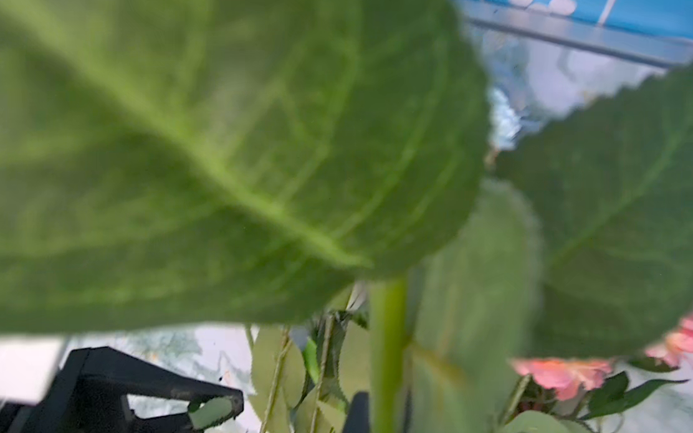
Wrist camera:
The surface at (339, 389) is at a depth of 33.7 cm.
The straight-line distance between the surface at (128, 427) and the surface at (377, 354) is 22.1 cm.
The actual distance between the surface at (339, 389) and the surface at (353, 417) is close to 26.3 cm.
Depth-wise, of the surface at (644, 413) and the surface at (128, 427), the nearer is the surface at (128, 427).
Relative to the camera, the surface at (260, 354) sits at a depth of 38.4 cm.
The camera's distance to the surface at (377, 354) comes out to 7.6 cm.
